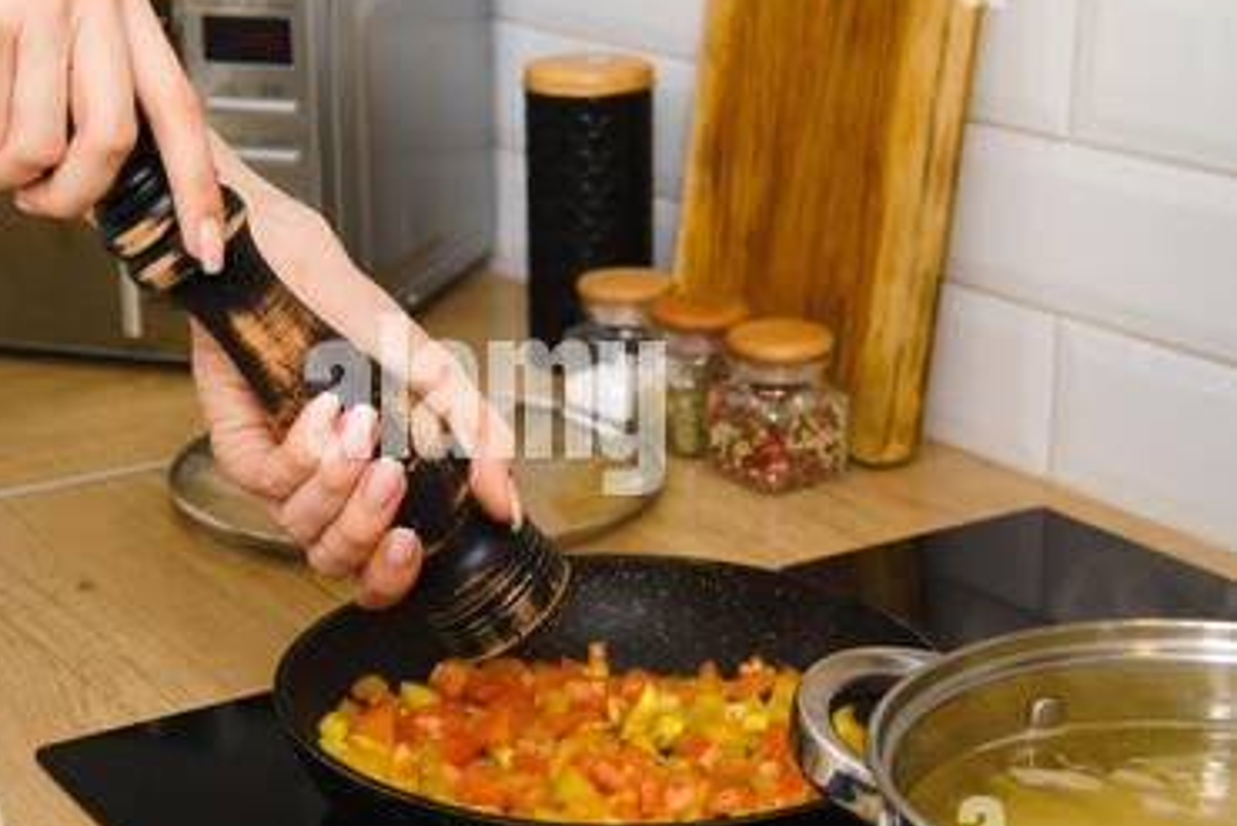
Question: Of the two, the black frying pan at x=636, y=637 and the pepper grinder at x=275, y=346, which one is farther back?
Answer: The black frying pan

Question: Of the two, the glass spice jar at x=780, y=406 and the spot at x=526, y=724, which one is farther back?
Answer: The glass spice jar at x=780, y=406

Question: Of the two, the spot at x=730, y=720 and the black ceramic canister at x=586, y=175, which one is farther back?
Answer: The black ceramic canister at x=586, y=175

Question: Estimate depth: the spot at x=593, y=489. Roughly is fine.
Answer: About 180 centimetres

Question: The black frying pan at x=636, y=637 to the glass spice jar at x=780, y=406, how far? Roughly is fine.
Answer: About 23 centimetres

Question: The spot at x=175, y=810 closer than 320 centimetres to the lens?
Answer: Yep

